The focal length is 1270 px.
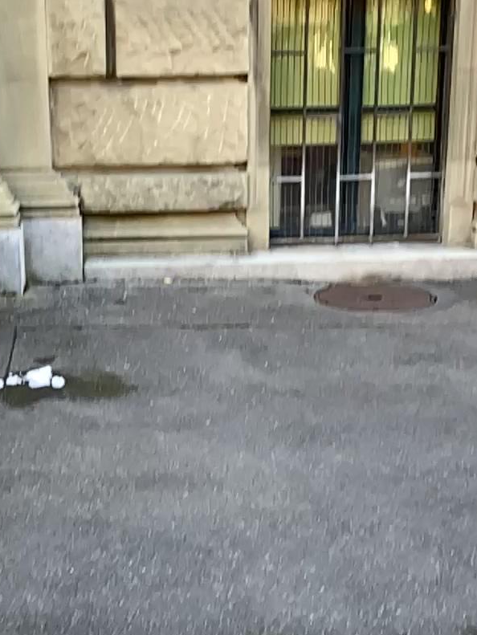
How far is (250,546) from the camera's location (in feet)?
12.7

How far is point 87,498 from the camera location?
4185 millimetres

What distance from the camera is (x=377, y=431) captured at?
477 cm

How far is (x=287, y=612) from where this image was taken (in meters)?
3.48
